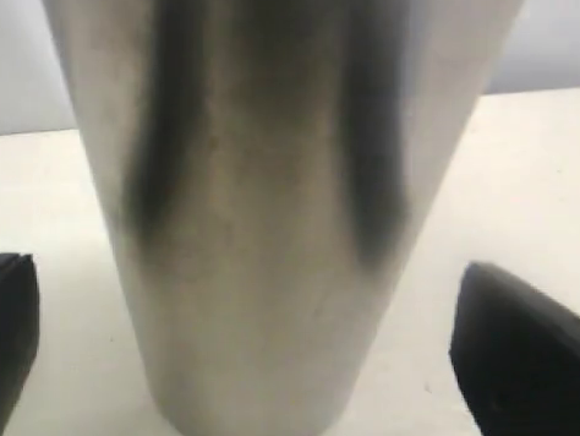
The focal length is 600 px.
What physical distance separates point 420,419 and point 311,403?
0.04 m

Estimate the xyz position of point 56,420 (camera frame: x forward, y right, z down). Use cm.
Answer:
(17.2, -6.5, 5.6)

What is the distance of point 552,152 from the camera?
28.6 cm

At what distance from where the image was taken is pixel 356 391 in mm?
183

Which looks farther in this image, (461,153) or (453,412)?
(461,153)

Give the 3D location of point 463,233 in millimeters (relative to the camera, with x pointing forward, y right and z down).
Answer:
(240, 67, 6)

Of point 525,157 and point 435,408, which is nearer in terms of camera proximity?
point 435,408

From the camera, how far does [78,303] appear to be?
202mm

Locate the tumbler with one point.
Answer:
(268, 170)

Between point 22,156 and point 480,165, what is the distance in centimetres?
20.2

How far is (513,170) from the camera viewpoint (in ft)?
0.90

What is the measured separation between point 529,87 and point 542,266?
0.460 ft

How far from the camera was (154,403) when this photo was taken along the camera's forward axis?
17.9cm

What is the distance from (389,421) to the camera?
0.584 ft

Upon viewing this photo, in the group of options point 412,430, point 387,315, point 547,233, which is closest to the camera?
point 412,430

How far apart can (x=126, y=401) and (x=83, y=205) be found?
9.1 cm

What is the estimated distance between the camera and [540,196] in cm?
26.0

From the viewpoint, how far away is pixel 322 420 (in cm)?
16.3
